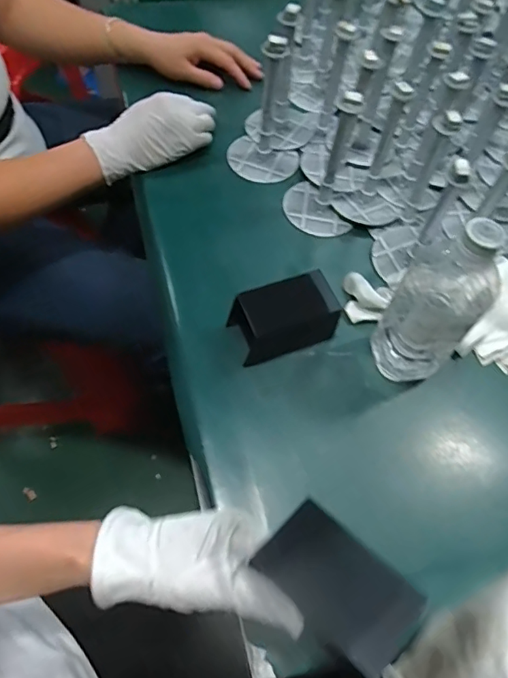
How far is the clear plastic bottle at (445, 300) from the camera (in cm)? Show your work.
Endpoints: (500, 225), (379, 372)
Actual size ~ 17.0 cm
Apparent size = sqrt((500 - 379)**2 + (372 - 225)**2) = 190 px
Focal length ~ 500 px
Depth = focal length * actual size / apparent size = 500 * 17.0 / 190 = 44.7 cm
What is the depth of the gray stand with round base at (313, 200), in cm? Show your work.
Endpoints: (345, 92), (332, 237)
Actual size ~ 16.6 cm
Apparent size = sqrt((345 - 332)**2 + (237 - 92)**2) = 146 px
Depth = focal length * actual size / apparent size = 500 * 16.6 / 146 = 56.8 cm
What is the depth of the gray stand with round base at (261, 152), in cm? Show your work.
Endpoints: (267, 36), (281, 181)
Actual size ~ 17.8 cm
Apparent size = sqrt((281 - 267)**2 + (181 - 36)**2) = 146 px
Depth = focal length * actual size / apparent size = 500 * 17.8 / 146 = 61.0 cm
